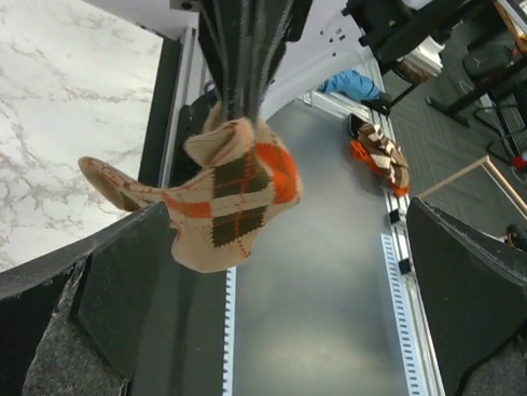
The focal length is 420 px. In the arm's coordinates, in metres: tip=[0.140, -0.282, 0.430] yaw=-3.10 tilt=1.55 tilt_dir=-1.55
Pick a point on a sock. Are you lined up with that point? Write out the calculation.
Sock: pixel (225, 191)
Spot straight below the gripper: (53, 383)
Error right in the picture: about -0.002 m
Error up in the picture: about 0.029 m
Picture right, in the arm's axes = (cos(yaw), sin(yaw)) = (cos(-3.10), sin(-3.10)) = (-0.999, -0.042)
Picture up, in the arm's axes = (-sin(yaw), cos(yaw)) = (0.042, -0.999)
Move = error right * picture right + error up * picture up = -0.002 * (-0.999, -0.042) + 0.029 * (0.042, -0.999) = (0.003, -0.029) m
Target = tip + move = (0.140, -0.282) + (0.003, -0.029) = (0.143, -0.311) m
Distance to move = sqrt(0.003^2 + (-0.029)^2) = 0.029 m
Lined up (within 0.02 m)? 0.029 >= 0.02, so no
